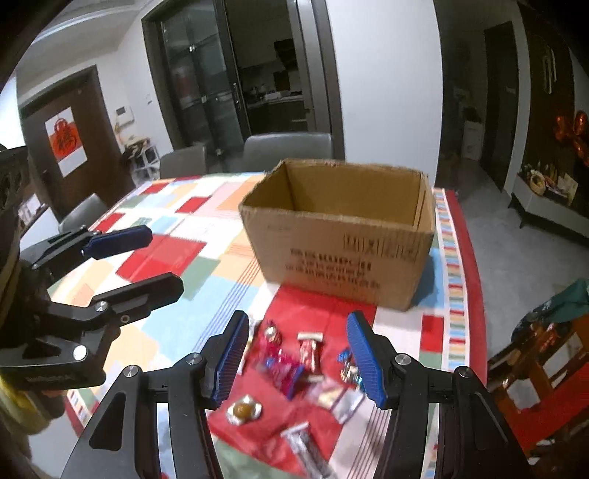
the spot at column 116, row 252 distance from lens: 5.2 in
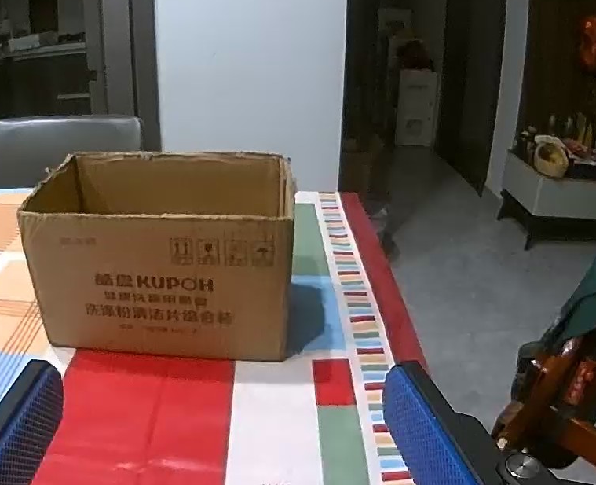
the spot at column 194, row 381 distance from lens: 16.3 in
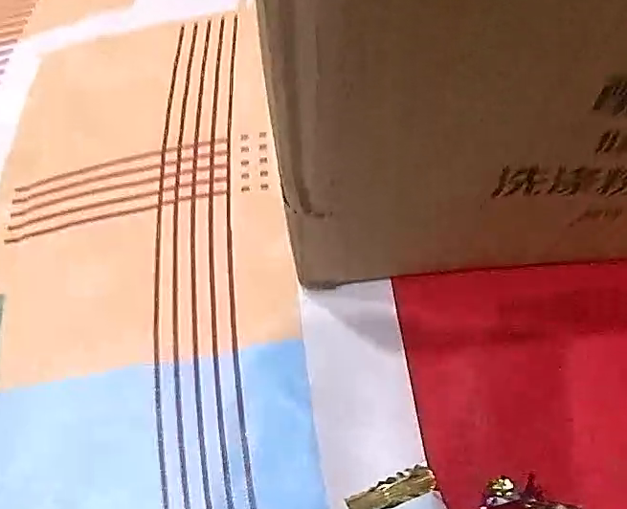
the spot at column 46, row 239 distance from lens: 8.4 in
